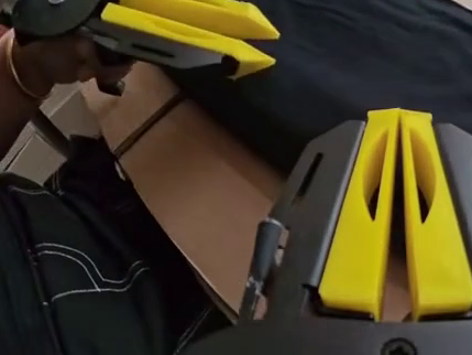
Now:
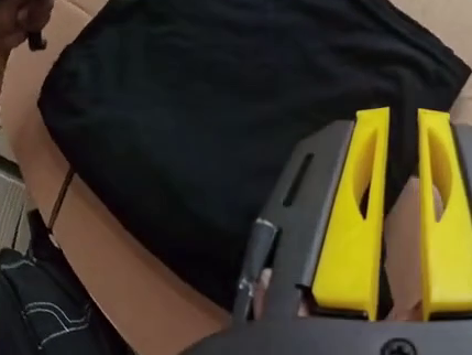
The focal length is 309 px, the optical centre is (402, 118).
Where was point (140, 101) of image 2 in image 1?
[301, 54]
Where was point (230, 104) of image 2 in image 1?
[408, 78]
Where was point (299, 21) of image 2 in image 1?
[458, 33]
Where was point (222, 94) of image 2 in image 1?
[398, 69]
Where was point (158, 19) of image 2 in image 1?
out of view
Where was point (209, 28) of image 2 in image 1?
[371, 16]
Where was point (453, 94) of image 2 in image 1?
out of view
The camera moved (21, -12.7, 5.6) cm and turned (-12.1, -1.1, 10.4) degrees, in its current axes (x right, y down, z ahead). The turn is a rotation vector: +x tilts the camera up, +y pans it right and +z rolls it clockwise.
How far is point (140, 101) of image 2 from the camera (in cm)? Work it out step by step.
In image 1: (301, 54)
Lens distortion: too large to triangulate
Depth ≈ 34.0 cm
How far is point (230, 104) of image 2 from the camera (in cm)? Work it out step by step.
In image 1: (408, 78)
Lens distortion: too large to triangulate
Depth ≈ 34.8 cm
